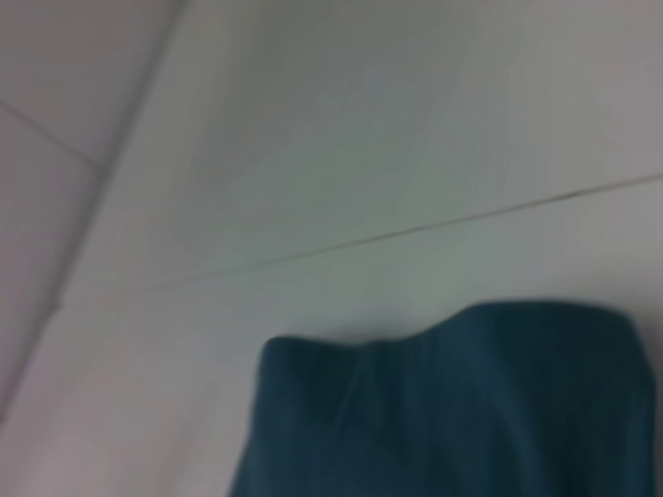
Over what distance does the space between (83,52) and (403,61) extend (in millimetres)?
608

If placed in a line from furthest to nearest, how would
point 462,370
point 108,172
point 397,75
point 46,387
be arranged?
1. point 108,172
2. point 46,387
3. point 397,75
4. point 462,370

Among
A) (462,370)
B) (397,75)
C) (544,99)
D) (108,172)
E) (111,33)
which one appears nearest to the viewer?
(462,370)

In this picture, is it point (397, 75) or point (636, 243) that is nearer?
point (636, 243)

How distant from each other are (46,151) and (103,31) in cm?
22.4

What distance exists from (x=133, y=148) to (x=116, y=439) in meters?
0.417

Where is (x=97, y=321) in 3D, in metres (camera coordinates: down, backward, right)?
(0.074, -0.659, -0.250)

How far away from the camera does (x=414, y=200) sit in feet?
1.456

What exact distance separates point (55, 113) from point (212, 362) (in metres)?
0.572

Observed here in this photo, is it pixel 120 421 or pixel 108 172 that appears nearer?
pixel 120 421

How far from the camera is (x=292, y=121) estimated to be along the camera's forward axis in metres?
0.603

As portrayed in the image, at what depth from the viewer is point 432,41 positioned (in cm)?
52.7

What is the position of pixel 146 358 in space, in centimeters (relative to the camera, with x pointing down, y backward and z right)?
(9.7, -56.5, -17.1)

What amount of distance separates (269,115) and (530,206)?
338mm

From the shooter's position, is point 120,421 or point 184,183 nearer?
point 120,421

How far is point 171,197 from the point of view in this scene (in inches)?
27.03

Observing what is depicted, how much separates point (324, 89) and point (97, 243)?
0.345 meters

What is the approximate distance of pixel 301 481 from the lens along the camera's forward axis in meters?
0.386

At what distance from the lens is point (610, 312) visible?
1.031 ft

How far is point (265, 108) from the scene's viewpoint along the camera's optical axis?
653mm

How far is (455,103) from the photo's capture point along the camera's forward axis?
470 mm

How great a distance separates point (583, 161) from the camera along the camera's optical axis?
1.218 ft

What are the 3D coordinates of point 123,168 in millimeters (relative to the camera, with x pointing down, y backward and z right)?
(-106, -809, -274)
